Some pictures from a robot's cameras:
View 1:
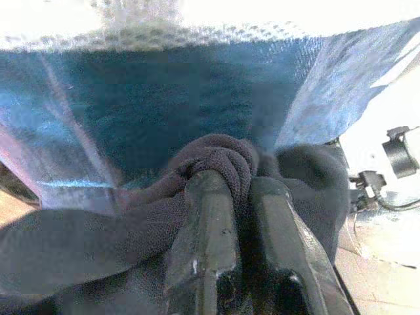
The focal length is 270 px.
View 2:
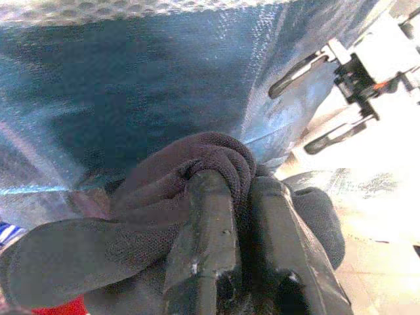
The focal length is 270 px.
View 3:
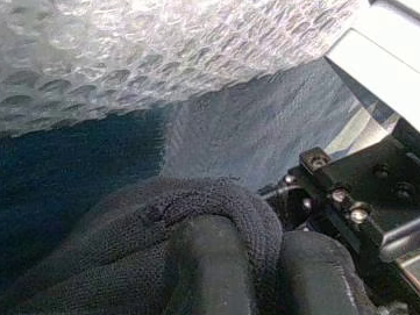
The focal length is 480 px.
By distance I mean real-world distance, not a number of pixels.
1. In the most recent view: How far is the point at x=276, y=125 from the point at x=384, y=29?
About 21.9 cm.
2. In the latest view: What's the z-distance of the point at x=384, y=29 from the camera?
About 10.1 cm.
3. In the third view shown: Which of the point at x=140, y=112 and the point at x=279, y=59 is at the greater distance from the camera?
The point at x=279, y=59.
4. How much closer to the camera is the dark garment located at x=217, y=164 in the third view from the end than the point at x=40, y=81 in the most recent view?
3.5 cm.
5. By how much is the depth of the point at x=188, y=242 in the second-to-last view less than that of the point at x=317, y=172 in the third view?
7.5 cm.
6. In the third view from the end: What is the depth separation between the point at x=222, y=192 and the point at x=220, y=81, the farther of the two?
About 18.1 cm.
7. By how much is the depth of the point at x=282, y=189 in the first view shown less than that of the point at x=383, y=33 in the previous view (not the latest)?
13.4 cm.
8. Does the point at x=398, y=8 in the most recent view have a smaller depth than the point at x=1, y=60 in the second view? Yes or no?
Yes.
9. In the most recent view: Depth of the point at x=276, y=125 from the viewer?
About 32.0 cm.
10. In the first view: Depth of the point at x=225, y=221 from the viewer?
About 6.5 cm.
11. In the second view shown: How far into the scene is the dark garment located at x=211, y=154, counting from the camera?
About 9.7 cm.
